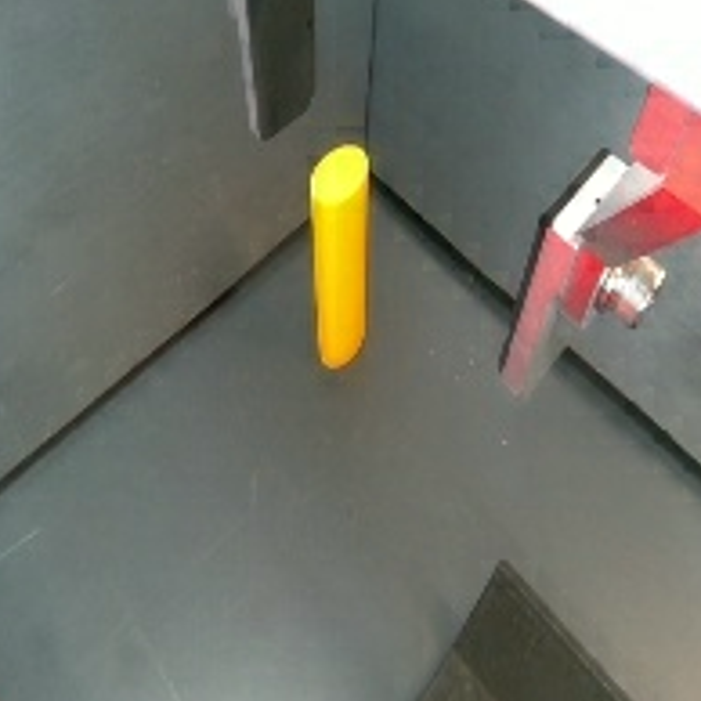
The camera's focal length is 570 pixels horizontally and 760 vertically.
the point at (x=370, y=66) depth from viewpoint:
41 centimeters
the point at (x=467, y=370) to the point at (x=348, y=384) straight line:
7 centimeters
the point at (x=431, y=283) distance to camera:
37 centimeters
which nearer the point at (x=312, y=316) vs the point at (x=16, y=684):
the point at (x=16, y=684)
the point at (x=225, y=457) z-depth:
31 centimeters
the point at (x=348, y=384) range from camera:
34 centimeters
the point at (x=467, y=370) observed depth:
34 centimeters
